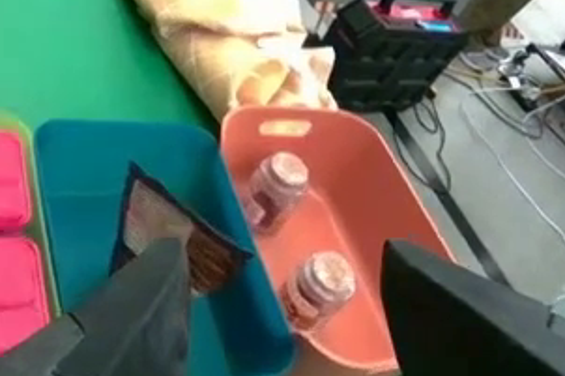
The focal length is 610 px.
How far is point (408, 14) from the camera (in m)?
2.002
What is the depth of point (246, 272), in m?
0.387
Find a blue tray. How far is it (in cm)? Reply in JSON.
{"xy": [242, 345], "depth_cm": 38.7}
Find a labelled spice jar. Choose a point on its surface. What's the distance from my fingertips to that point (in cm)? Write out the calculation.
Where the fingertips would meet: at (293, 262), depth ≈ 10.9 cm
Labelled spice jar: at (279, 176), depth ≈ 44.3 cm
Forward = object depth - fingertip depth = 44.3 - 10.9 = 33.4 cm
Right of the fingertips ≈ 2.2 cm
Down from the fingertips ≈ -0.6 cm
Straight-line distance = √(forward² + right² + down²) = √(33.4² + 2.2² + (-0.6)²) = 33.5 cm
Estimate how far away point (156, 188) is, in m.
0.321
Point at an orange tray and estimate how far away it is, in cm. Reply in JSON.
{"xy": [360, 210], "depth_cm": 49.9}
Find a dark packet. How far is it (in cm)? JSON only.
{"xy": [156, 217], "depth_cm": 33.9}
